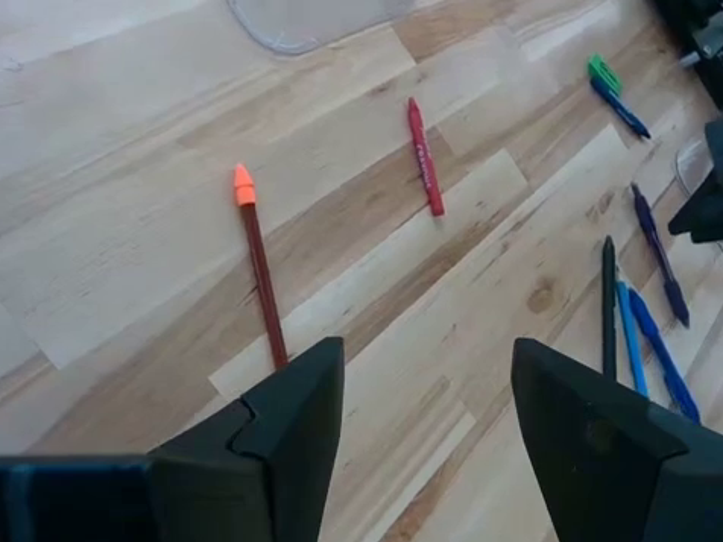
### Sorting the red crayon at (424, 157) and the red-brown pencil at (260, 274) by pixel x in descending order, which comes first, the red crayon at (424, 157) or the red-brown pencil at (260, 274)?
the red crayon

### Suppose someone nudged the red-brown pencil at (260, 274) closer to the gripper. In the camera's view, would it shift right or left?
right

